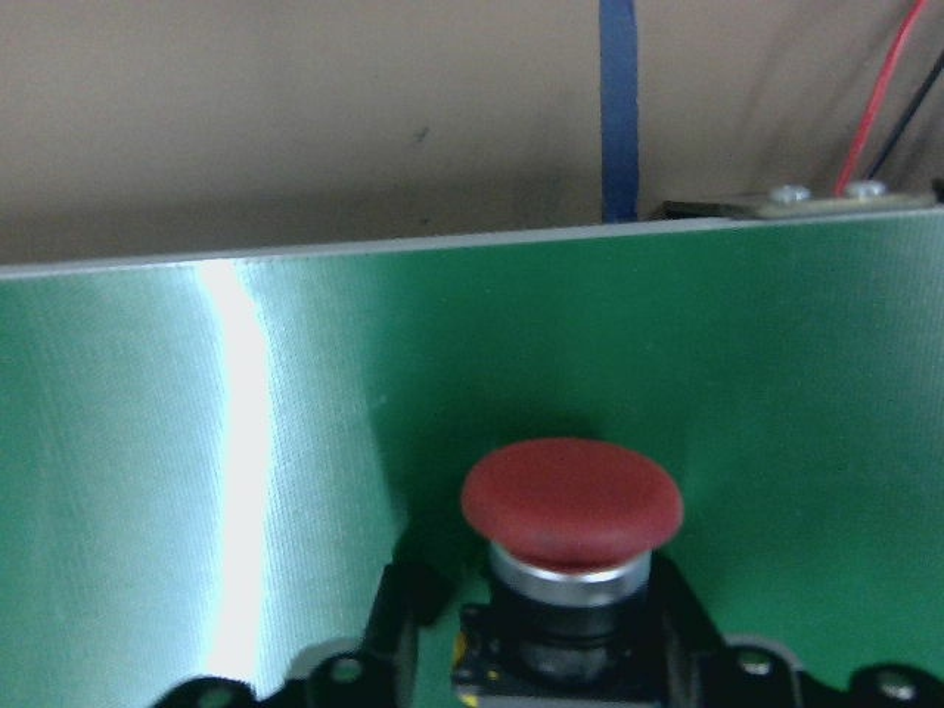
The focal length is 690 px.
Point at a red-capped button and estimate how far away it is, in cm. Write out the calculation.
Pixel: (571, 505)
Opposite edges: (462, 505), (682, 505)
Apparent size = 682 - 462 = 220 px
Actual size ~ 3.9 cm
Depth = focal length * actual size / apparent size = 690 * 3.9 / 220 = 12.2 cm
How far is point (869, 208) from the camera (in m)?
0.13
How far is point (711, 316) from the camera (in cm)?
13.2
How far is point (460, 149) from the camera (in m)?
0.20
